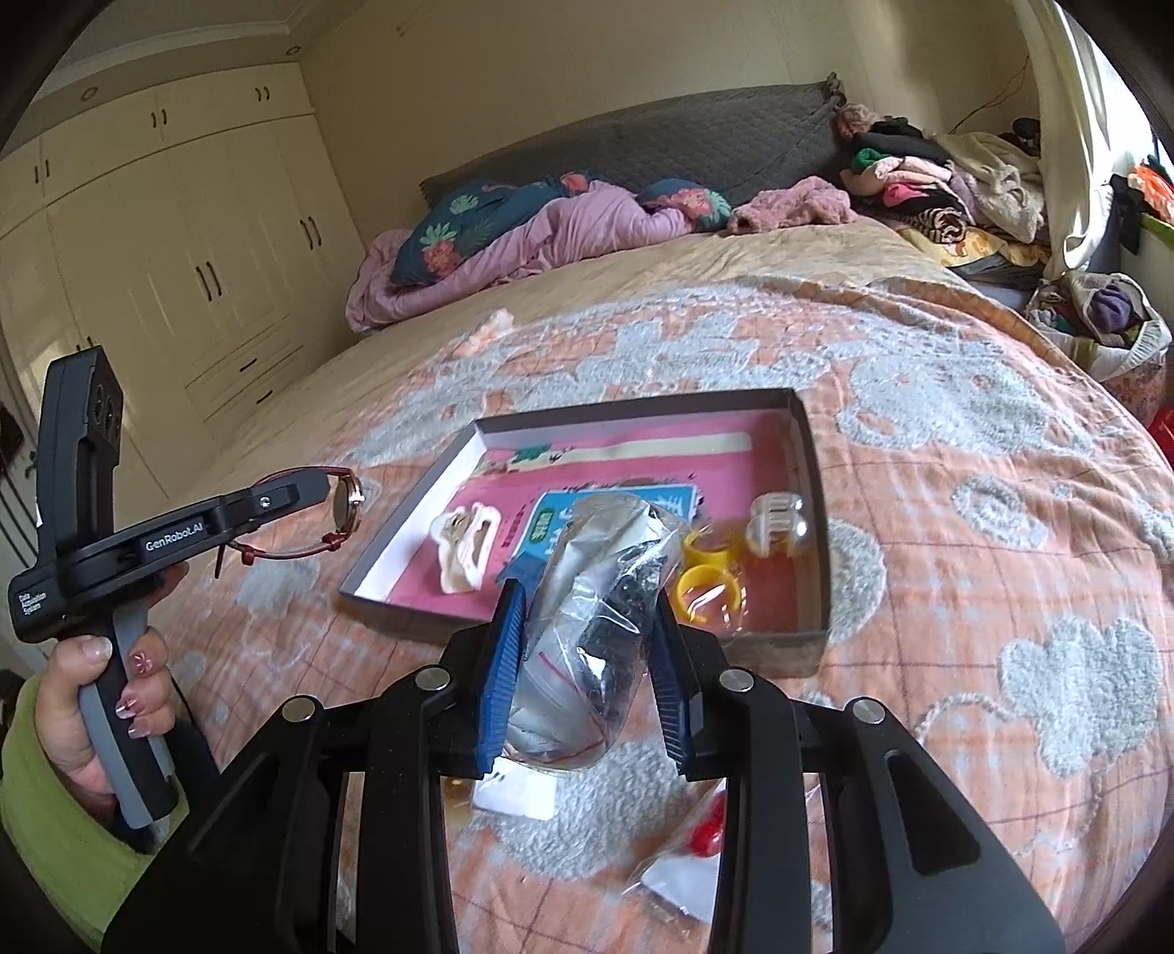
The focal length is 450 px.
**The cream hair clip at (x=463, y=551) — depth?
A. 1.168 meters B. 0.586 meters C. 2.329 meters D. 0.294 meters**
D.

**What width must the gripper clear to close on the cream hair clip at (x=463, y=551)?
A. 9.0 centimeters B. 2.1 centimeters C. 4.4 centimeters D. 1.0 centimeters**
C.

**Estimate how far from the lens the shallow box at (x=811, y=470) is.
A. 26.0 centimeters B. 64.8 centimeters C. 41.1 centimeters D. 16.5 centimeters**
A.

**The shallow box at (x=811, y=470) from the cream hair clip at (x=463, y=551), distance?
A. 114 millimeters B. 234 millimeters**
B.

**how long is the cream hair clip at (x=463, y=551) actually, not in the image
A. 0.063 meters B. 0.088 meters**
A.

